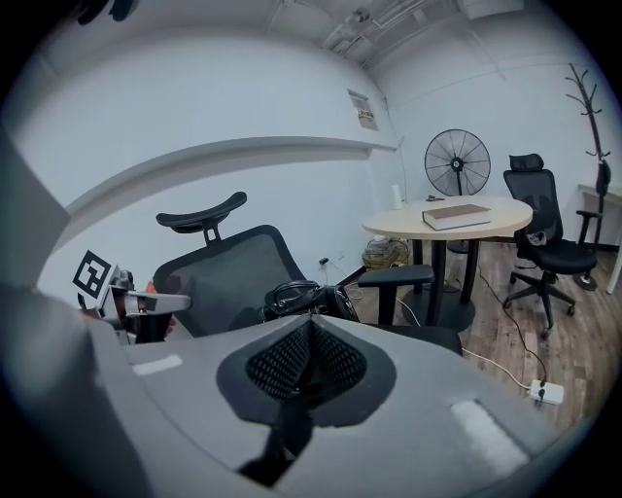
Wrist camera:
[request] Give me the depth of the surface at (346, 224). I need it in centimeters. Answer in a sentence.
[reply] From the lens, the surface at (346, 224) is about 148.6 centimeters away.
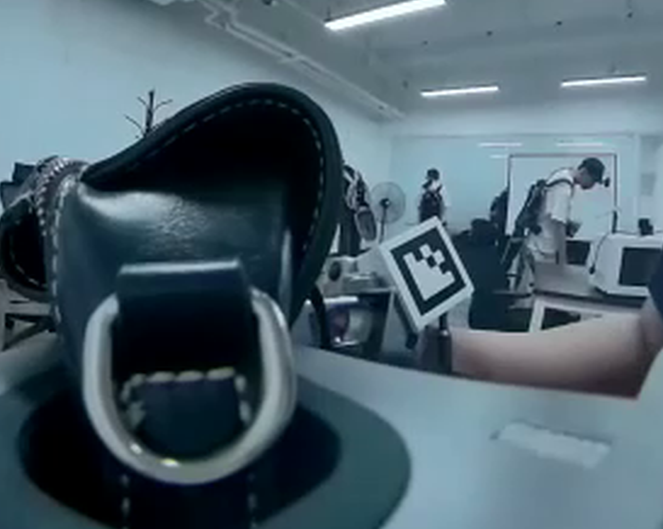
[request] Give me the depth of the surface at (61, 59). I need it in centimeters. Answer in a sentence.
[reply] From the lens, the surface at (61, 59) is about 207.5 centimeters away.
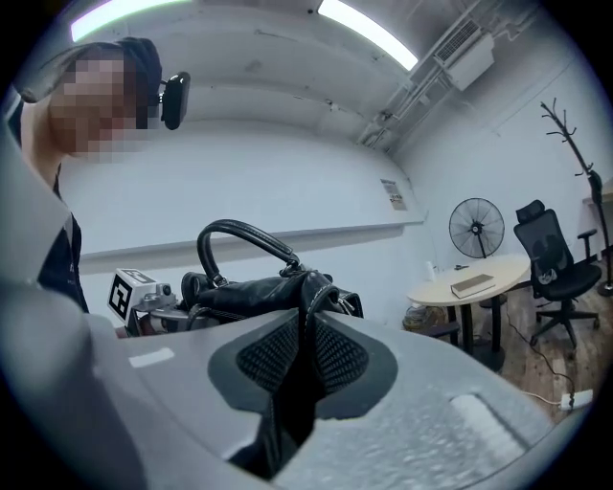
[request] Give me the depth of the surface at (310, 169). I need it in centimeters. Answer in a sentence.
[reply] From the lens, the surface at (310, 169) is about 150.7 centimeters away.
